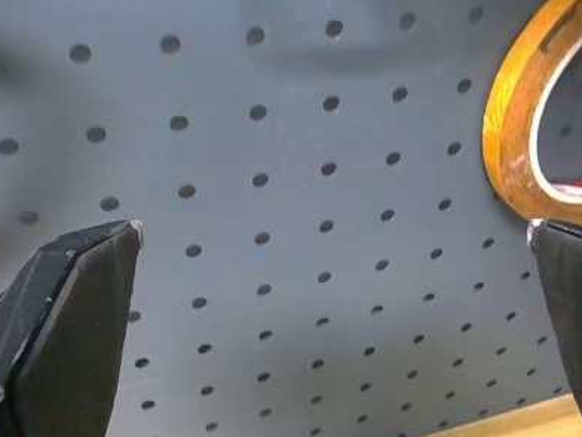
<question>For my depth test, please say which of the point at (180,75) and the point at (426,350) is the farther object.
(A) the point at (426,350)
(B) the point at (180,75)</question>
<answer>A</answer>
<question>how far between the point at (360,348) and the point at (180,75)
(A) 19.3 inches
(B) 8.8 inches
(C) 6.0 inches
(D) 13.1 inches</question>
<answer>C</answer>
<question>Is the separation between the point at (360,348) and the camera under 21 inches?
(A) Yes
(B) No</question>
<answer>A</answer>
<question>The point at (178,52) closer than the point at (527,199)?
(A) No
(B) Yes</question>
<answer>B</answer>
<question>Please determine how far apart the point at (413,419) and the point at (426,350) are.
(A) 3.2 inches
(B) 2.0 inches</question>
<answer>B</answer>
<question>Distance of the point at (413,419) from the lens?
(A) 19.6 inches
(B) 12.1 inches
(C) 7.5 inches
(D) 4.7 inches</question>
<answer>B</answer>
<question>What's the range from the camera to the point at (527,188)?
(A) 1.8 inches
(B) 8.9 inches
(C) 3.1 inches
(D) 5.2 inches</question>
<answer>B</answer>
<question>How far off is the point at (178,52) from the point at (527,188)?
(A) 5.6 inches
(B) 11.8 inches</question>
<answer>A</answer>
